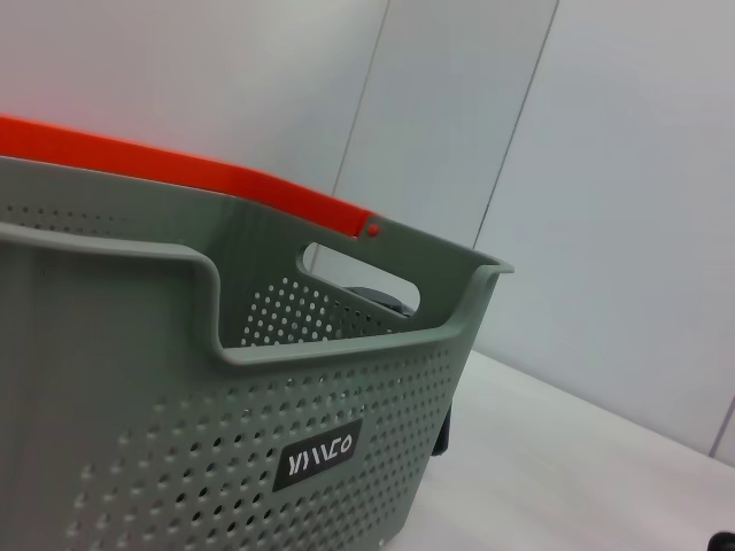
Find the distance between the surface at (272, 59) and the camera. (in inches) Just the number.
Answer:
22.5
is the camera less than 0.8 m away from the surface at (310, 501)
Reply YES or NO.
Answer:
YES
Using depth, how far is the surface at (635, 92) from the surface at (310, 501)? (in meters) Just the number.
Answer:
0.758
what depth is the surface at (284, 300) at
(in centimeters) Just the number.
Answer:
54.5
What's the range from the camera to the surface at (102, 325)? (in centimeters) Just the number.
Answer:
19.7
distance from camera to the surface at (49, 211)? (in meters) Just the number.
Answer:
0.442
